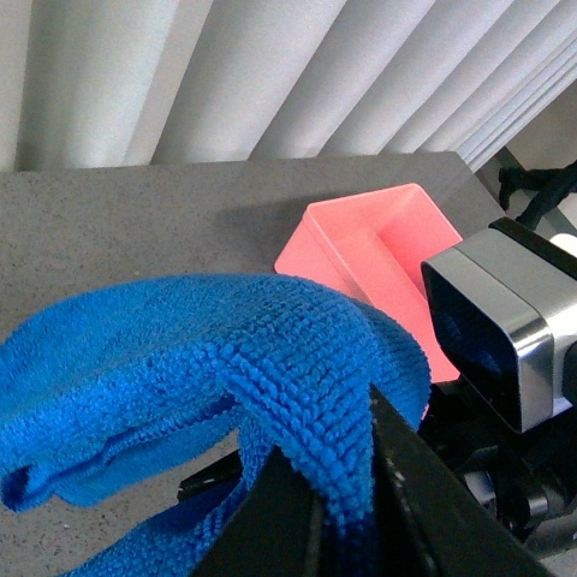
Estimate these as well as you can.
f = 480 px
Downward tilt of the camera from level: 43 deg
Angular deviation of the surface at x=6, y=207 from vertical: 90 deg
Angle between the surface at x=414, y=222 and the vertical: 0 deg
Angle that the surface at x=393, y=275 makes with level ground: 2 deg
